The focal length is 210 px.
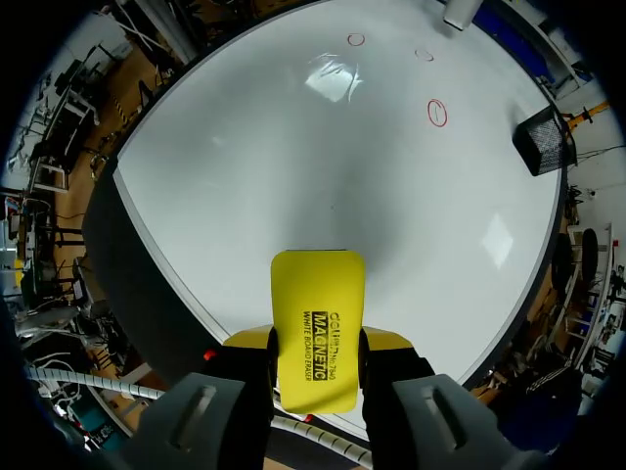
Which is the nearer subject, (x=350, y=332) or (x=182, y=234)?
(x=350, y=332)

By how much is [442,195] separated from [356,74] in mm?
168

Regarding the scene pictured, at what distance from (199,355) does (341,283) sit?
204mm

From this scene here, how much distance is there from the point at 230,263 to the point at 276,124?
0.14 m

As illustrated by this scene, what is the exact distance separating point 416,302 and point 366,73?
0.26 metres

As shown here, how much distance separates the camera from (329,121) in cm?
18.1

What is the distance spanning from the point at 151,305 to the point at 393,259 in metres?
0.28

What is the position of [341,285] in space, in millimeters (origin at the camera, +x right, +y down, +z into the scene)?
(12, 24, 104)

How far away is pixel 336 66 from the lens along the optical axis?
182mm

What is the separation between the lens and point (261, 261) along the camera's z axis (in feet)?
0.59

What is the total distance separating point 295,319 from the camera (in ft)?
0.34

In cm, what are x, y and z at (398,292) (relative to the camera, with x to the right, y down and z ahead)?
(7.4, 4.8, 17.7)

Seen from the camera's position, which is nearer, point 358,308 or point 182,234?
point 358,308

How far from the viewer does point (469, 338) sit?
174 millimetres

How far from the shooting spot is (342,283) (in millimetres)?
104

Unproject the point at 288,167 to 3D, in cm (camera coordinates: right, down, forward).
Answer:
(-2.8, -6.6, 18.1)

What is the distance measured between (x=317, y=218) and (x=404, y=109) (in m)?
0.16

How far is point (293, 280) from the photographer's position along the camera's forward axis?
0.10 metres

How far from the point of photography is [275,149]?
0.595 ft

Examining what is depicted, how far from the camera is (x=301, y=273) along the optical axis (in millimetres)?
105

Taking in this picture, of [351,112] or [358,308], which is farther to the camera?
[351,112]
